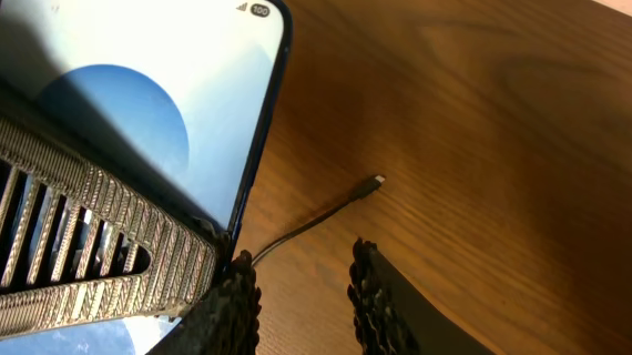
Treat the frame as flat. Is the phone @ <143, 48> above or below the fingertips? above
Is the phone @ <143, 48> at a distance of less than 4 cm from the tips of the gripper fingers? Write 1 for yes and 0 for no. 0
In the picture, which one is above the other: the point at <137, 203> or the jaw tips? the point at <137, 203>
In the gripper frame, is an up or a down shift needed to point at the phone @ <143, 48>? up
